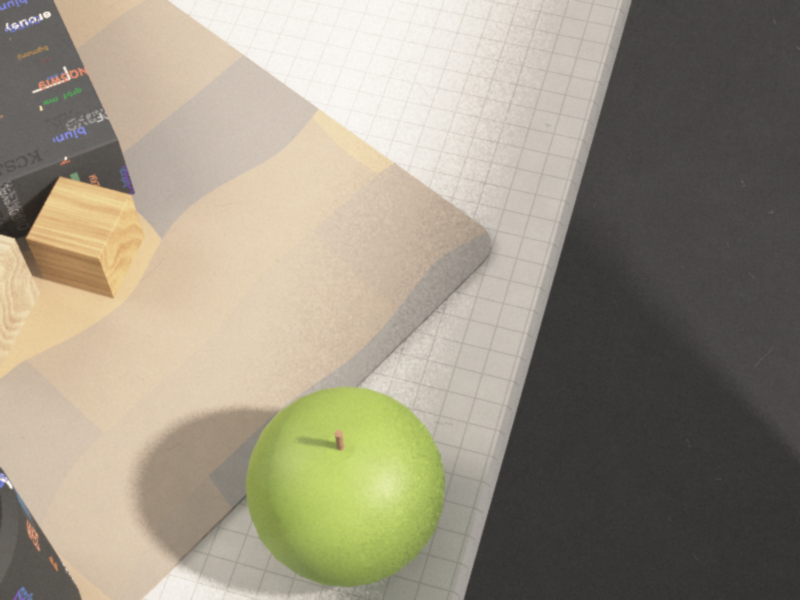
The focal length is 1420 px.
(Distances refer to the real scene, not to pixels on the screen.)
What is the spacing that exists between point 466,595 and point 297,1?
67.2 cm

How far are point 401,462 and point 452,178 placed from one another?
0.530ft

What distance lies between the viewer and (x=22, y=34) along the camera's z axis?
56.6cm

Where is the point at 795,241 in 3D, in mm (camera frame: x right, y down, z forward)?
(374, -55, 1342)

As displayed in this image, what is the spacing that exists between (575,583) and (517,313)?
683 mm

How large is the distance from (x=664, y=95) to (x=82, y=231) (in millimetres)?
1004

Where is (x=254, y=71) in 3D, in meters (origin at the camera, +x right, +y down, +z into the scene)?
(-0.062, -0.097, 0.602)

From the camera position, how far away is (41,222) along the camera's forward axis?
1.734 ft

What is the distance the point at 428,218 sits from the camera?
0.56 metres

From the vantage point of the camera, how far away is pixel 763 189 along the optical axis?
1.37m

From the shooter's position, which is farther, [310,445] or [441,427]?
[441,427]

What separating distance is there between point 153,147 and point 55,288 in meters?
0.07

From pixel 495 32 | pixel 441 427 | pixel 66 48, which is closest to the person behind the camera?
pixel 441 427

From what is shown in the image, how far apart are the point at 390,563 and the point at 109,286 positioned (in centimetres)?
16.3

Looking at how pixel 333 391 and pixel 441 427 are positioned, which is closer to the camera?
pixel 333 391

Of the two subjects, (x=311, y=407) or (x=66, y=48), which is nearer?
(x=311, y=407)

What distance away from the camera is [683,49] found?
1465 millimetres

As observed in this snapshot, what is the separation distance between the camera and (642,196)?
1373 mm

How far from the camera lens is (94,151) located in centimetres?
53.8

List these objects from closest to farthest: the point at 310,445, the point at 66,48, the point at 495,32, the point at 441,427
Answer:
the point at 310,445 < the point at 441,427 < the point at 66,48 < the point at 495,32

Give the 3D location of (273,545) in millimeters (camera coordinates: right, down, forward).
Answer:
(-41, 79, 456)

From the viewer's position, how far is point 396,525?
0.45 meters

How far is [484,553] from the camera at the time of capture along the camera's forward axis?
1191 millimetres
